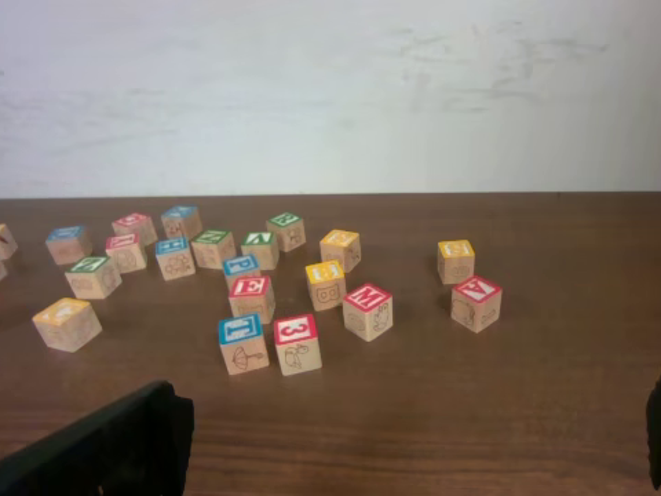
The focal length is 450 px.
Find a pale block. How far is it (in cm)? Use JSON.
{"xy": [368, 312], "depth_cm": 35.1}
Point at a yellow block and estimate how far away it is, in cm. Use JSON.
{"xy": [325, 270], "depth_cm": 40.2}
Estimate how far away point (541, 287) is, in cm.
42.3
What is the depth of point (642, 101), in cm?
55.9
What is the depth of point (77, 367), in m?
0.347
